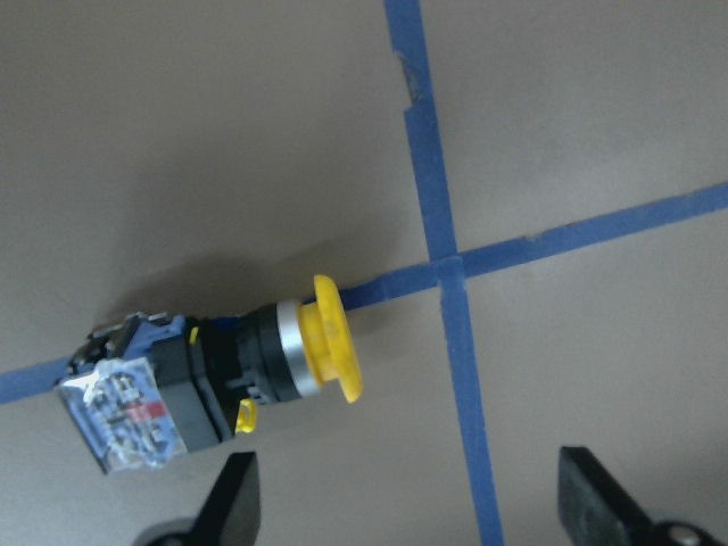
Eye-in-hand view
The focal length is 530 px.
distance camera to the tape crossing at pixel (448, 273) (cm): 17.8
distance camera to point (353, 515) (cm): 21.1
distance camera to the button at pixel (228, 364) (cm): 14.9
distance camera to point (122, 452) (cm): 15.0
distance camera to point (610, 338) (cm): 20.2
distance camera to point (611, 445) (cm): 22.3
